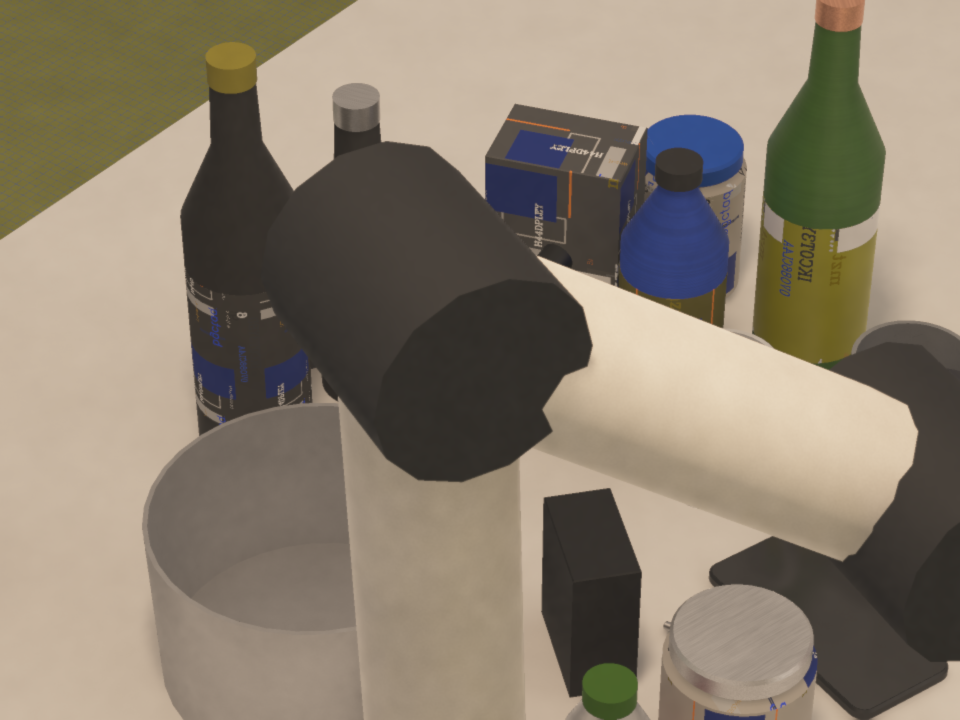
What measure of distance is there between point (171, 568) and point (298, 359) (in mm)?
172

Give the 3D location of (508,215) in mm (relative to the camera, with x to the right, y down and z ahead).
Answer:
(19, -95, 1806)

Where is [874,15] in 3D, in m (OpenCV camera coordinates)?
(0.321, -0.280, 2.231)

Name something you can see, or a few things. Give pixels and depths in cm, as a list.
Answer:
- bottle (231,255): 168.0 cm
- jar (738,658): 152.1 cm

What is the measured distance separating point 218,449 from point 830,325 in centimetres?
42.0

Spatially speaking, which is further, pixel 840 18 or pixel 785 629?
pixel 840 18

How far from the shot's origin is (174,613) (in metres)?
1.56

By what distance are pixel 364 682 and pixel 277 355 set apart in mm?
676

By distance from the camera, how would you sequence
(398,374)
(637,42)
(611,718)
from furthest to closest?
1. (637,42)
2. (611,718)
3. (398,374)

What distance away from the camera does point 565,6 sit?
7.354 feet

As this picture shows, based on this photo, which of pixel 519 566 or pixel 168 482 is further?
pixel 168 482

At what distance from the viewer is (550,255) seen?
174.1 cm

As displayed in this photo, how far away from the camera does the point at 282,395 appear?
175.9 centimetres

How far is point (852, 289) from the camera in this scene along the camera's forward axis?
179.0cm

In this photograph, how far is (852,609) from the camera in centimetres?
168.6

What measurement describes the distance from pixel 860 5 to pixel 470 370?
814 mm

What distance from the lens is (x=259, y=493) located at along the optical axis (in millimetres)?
1702

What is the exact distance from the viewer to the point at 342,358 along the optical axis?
3.076 feet
